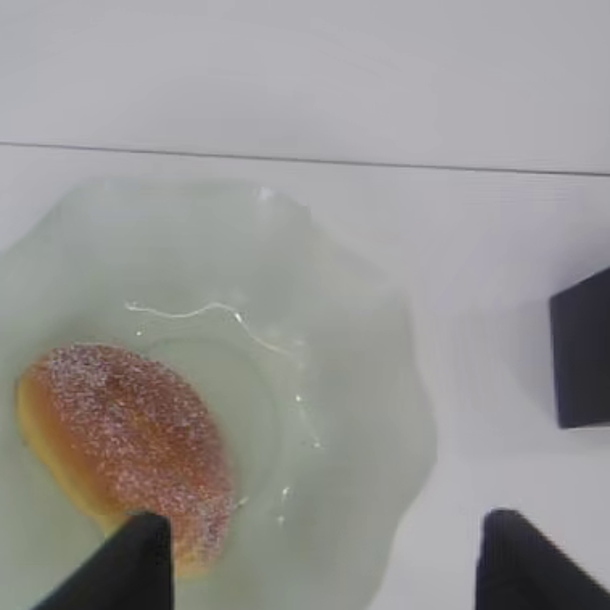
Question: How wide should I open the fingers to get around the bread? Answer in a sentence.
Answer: The real width of the bread is roughly 6.7 cm.

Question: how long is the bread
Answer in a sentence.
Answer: The object referred to as the bread is roughly 10.6 cm long.

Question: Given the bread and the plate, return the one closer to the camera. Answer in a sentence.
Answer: Comparing the bread and the plate, the smaller distance from the camera belongs to the bread.

